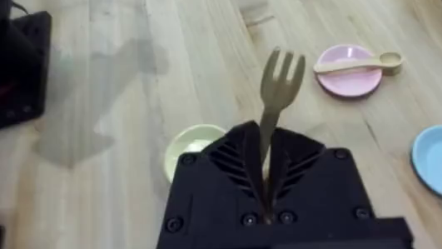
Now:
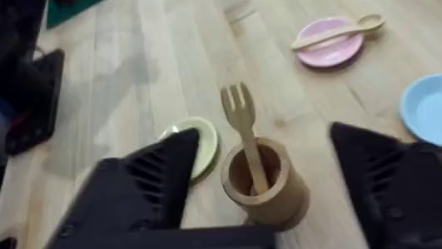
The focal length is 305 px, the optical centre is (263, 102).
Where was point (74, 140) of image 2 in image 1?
[69, 124]
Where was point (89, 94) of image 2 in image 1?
[85, 74]
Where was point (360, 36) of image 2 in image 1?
[380, 71]
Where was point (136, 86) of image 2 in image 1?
[143, 74]
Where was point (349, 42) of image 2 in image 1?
[368, 75]
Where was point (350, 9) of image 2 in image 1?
[370, 38]
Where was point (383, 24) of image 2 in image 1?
[401, 64]
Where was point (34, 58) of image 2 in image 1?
[14, 16]
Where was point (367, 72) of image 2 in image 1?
[382, 108]
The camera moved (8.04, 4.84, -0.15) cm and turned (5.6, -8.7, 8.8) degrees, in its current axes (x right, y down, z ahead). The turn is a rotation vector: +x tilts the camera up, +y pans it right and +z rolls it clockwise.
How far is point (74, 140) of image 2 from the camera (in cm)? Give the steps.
Match in image 1: (69, 124)
Lens distortion: small
Corrected for the turn = (69, 124) rotated by (-5.6, 8.7, -8.8) degrees = (134, 176)
Shift in x = 134 − 74 = 60 px
Pixels from centre = 134 − 263 = -129 px
Depth = (focal length × move right − pixels from centre × move ahead) / shift = (305 × 8.04 − (-129) × (-0.15)) / 60 = (2452.2 − 19.35) / 60 = 2432.85 / 60 = 40.5 cm
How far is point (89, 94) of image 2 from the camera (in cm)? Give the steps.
Match in image 1: (85, 74)
Lens distortion: small
Corrected for the turn = (85, 74) rotated by (-5.6, 8.7, -8.8) degrees = (143, 127)
Shift in x = 143 − 89 = 54 px
Pixels from centre = 143 − 263 = -120 px
Depth = (focal length × move right − pixels from centre × move ahead) / shift = (305 × 8.04 − (-120) × (-0.15)) / 54 = (2452.2 − 18) / 54 = 2434.2 / 54 = 45.1 cm
